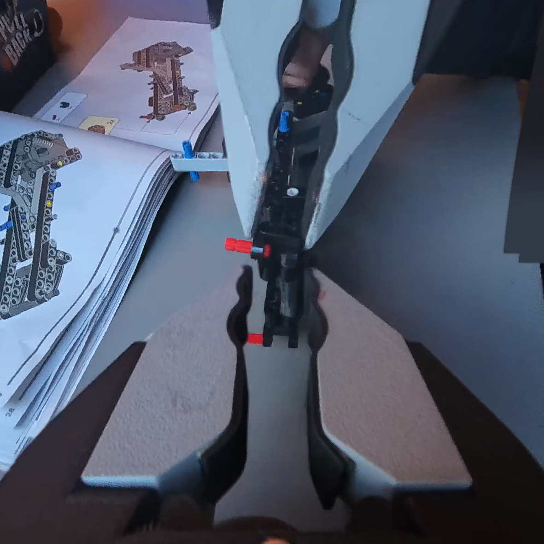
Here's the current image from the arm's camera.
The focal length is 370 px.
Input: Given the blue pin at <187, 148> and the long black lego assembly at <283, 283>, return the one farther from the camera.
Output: The blue pin is further away.
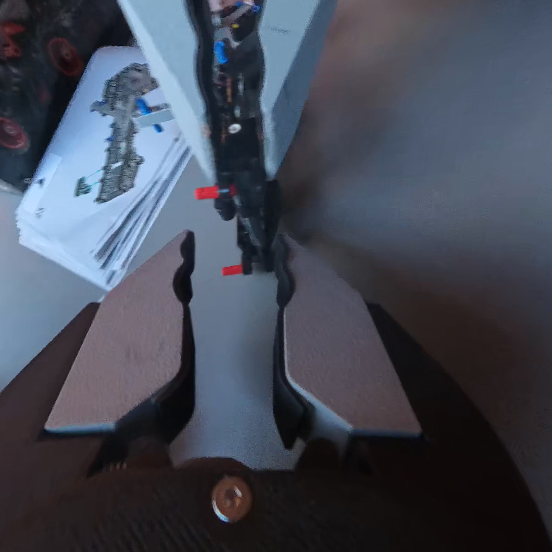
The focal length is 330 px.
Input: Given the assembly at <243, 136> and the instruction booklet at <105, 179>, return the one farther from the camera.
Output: The instruction booklet is further away.
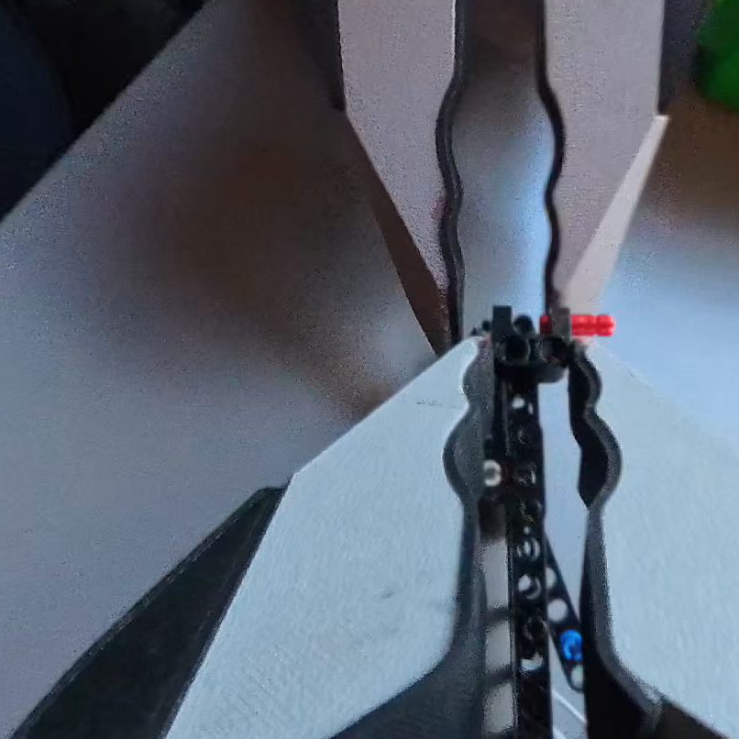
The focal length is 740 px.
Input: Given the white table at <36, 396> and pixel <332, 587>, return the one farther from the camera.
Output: The white table at <36, 396> is further away.
